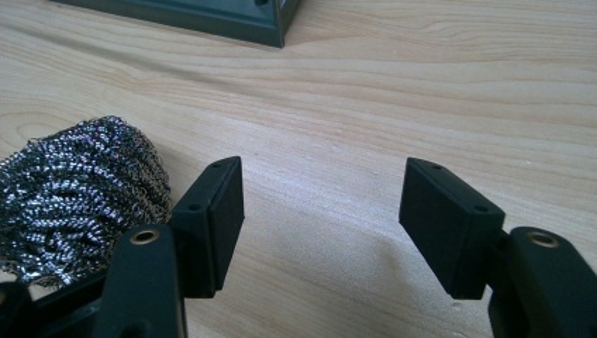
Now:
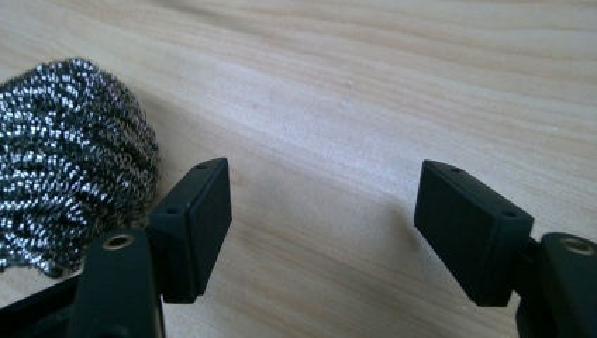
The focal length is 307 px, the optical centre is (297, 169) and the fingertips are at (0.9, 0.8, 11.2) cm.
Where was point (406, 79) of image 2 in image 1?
[388, 126]
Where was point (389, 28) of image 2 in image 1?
[372, 86]
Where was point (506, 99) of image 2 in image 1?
[480, 139]
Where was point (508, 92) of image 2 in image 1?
[482, 133]
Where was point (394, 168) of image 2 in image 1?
[381, 202]
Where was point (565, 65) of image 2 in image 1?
[530, 109]
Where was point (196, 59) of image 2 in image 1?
[207, 118]
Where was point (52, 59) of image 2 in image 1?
[92, 118]
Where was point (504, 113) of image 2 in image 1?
[479, 151]
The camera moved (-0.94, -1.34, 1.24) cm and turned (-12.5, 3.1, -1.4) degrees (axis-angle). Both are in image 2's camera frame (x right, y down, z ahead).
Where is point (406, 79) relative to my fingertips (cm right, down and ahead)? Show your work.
In image 1: (388, 126)
Lens distortion: small
With the camera's turn undone = (388, 126) rotated by (12.5, -3.1, 1.4) degrees = (377, 58)
Disparity in x = 377 - 406 = -29 px
Pixels from centre = 377 - 297 = 80 px
Depth = (focal length * move right - pixels from centre * move ahead) / disparity = (307 * (-0.94) - 80 * 1.24) / (-29) = (-288.58 - 99.2) / (-29) = -387.78 / (-29) = 13.4 cm
Right of the camera = (x - centre x) * depth / focal length = (406 - 297) * 13.4 / 307 = 4.8 cm
Down from the camera = (y - centre y) * depth / focal length = (79 - 169) * 13.4 / 307 = -3.9 cm
From the fingertips = (right, down, depth) - fingertips = (4.8, -3.9, 13.4) - (0.9, 0.8, 11.2) = (3.9, -4.7, 2.2) cm
Between the fingers? no
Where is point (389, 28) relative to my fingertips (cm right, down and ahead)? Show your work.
In image 1: (372, 86)
Lens distortion: small
With the camera's turn undone = (372, 86) rotated by (12.5, -3.1, 1.4) degrees = (363, 12)
Disparity in x = 363 - 389 = -26 px
Pixels from centre = 363 - 297 = 66 px
Depth = (focal length * move right - pixels from centre * move ahead) / disparity = (307 * (-0.94) - 66 * 1.24) / (-26) = (-288.58 - 81.84) / (-26) = -370.42 / (-26) = 14.2 cm
Right of the camera = (x - centre x) * depth / focal length = (389 - 297) * 14.2 / 307 = 4.3 cm
Down from the camera = (y - centre y) * depth / focal length = (28 - 169) * 14.2 / 307 = -6.5 cm
From the fingertips = (right, down, depth) - fingertips = (4.3, -6.5, 14.2) - (0.9, 0.8, 11.2) = (3.4, -7.3, 3.0) cm
Between the fingers? no
